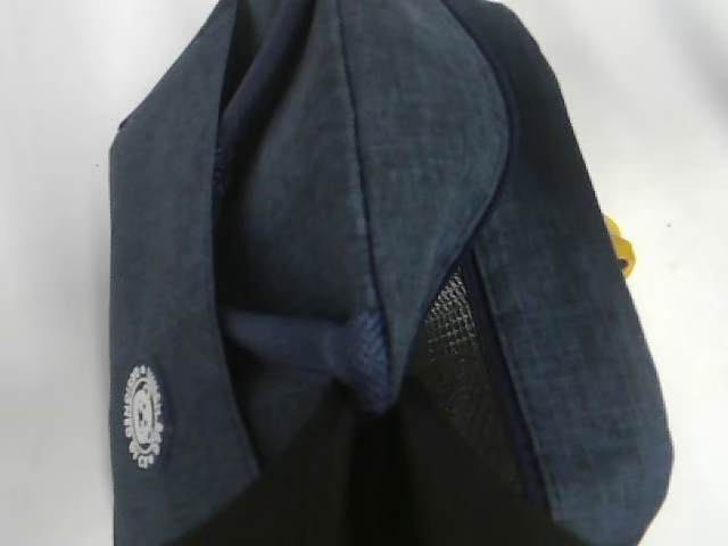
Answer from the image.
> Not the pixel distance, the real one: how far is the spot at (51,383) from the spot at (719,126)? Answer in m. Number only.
0.512
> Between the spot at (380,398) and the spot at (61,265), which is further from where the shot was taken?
spot at (61,265)
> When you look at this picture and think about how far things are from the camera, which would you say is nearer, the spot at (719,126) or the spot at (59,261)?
spot at (59,261)
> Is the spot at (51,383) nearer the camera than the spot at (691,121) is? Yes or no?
yes
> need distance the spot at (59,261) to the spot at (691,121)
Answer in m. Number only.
0.470
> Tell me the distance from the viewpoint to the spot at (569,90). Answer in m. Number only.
0.442
